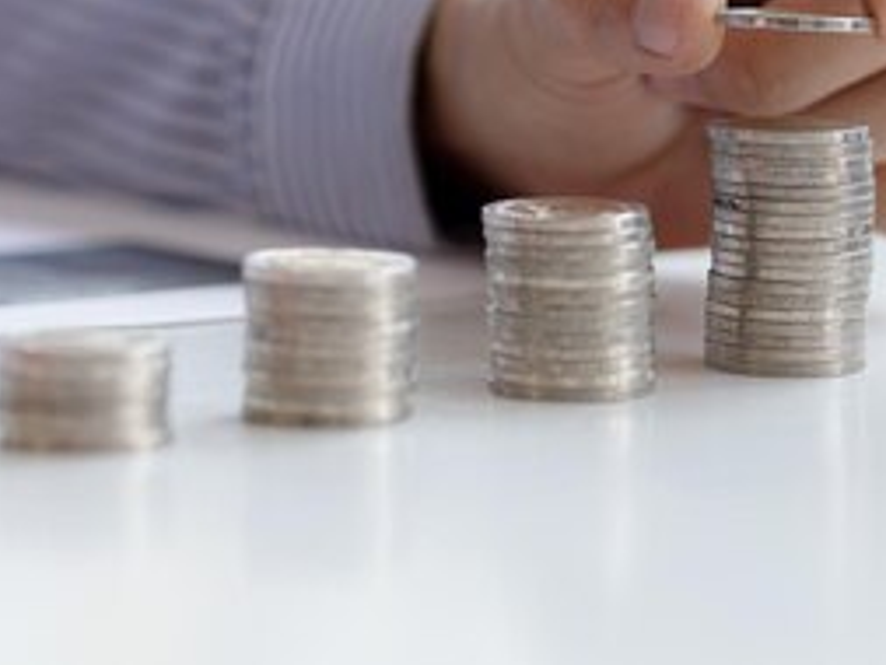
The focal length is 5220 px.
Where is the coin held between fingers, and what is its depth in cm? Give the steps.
Location: (793, 22)
Endpoints: (716, 15), (873, 26)
Span in pixels = √((873 − 716)² + (26 − 15)²) = 157 px
True span ≈ 2.3 cm
Distance from the camera = focal length × true span / span in pixels = 5220 × 2.3 / 157 = 76.5 cm
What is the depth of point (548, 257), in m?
0.728
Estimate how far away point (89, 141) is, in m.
0.954
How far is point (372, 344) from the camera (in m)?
0.708
